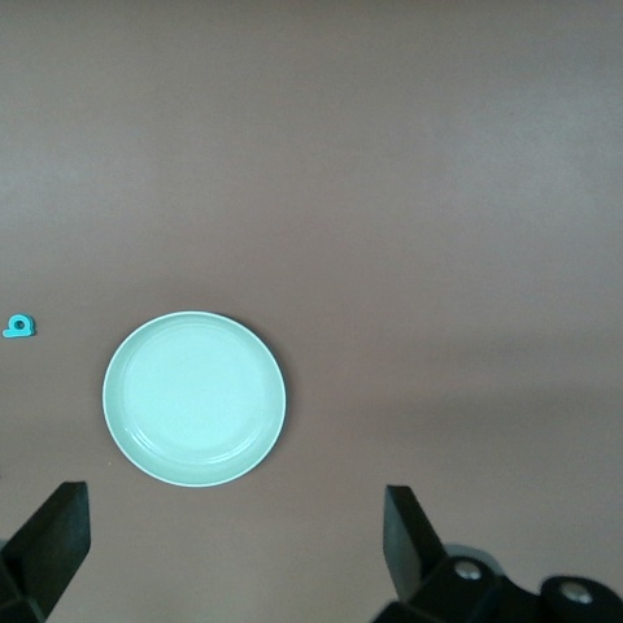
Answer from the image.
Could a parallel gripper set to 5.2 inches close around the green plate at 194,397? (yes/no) No.
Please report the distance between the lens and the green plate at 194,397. Around 566 millimetres.
